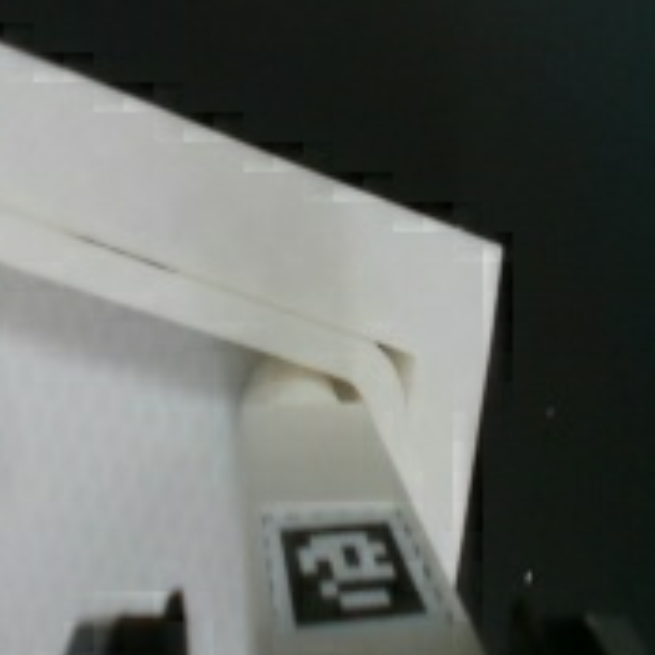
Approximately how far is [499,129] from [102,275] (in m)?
0.118

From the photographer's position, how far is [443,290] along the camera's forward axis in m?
0.158

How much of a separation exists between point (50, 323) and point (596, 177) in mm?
168

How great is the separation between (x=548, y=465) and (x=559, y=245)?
0.041m

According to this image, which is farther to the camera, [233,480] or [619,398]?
[619,398]

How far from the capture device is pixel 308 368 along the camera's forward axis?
0.525 ft

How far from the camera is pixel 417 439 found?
0.526ft

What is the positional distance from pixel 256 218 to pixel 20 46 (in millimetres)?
71

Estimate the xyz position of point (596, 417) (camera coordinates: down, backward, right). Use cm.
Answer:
(1.7, -20.0, 9.0)

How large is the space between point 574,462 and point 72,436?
0.160 meters

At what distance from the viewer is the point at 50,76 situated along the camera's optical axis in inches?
5.36

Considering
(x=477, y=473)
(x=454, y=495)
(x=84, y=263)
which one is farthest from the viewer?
(x=477, y=473)

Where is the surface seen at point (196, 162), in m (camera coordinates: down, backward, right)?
(-0.023, -0.143, -0.032)

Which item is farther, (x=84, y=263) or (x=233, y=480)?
(x=233, y=480)

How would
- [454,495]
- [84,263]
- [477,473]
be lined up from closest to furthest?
[84,263] → [454,495] → [477,473]

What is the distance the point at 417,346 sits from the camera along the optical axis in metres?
0.158

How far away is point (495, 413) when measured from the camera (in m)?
0.194

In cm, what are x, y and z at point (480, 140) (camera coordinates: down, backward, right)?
(-3.2, -18.4, 4.7)

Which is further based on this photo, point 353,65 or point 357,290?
point 353,65

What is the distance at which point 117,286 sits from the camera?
0.144m

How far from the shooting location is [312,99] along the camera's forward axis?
17.3cm

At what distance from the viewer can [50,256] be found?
14.1 centimetres

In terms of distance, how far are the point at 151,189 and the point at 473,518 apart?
119 millimetres
